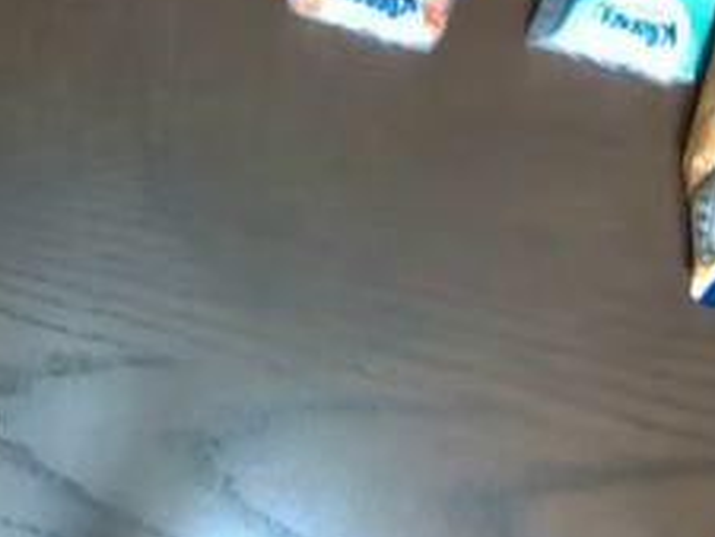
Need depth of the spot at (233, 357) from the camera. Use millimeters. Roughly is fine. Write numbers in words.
Three hundred eighty-five millimetres

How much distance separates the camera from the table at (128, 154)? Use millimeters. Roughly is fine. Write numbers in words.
Three hundred sixty-seven millimetres

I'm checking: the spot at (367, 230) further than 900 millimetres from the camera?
Nope

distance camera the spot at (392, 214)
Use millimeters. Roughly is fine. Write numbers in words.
Three hundred eighty-two millimetres

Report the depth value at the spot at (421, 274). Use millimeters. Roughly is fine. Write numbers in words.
Three hundred eighty-seven millimetres

